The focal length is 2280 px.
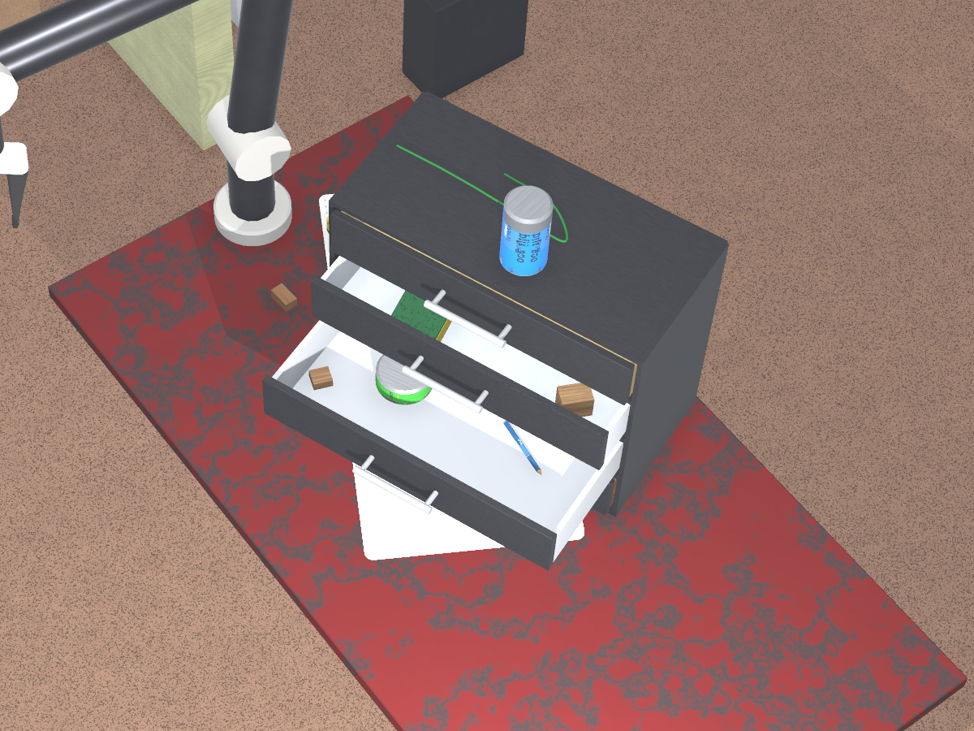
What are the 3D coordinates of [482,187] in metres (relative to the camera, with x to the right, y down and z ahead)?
(-0.006, -0.250, 3.203)

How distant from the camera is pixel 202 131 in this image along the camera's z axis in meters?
4.894

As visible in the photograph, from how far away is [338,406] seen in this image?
3321 mm

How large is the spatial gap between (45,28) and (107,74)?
200.2cm

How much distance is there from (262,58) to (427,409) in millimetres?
565

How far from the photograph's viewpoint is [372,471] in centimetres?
325.5

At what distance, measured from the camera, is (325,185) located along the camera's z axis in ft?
12.132

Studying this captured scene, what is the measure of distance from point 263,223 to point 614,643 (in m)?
0.894

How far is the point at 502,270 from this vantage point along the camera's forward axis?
122.81 inches

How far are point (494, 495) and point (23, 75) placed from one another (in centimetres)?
87.5

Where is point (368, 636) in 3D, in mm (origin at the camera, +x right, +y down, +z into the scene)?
(-167, 383, 3228)

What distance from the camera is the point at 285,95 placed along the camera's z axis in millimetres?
5053

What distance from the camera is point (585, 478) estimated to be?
128.71 inches

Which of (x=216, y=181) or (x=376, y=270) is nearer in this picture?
(x=376, y=270)

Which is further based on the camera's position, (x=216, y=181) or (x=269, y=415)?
(x=216, y=181)

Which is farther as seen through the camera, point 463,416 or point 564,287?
point 463,416

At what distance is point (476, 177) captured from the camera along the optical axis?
10.540 ft

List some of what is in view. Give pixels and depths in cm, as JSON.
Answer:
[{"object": "pencil", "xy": [521, 446], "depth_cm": 328.8}]
